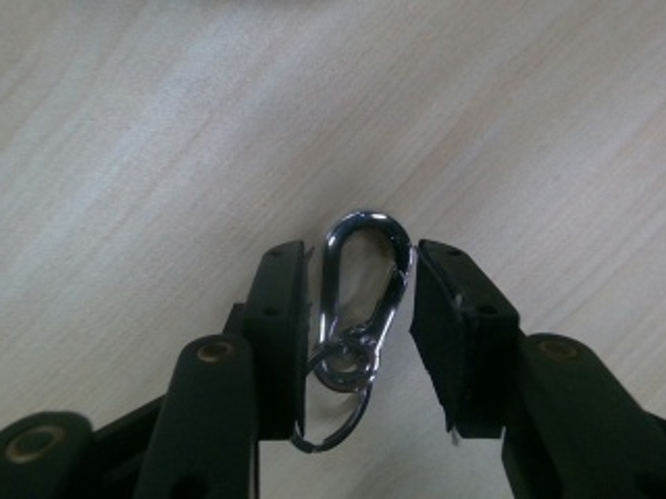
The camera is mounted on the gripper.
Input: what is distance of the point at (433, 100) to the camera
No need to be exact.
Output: approx. 117 millimetres
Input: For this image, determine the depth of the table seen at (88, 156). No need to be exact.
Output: approx. 107 millimetres
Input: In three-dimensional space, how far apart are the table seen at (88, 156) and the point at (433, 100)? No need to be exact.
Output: approx. 87 millimetres
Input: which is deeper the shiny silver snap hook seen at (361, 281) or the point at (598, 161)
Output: the point at (598, 161)
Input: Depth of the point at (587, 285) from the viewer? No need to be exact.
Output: approx. 134 millimetres
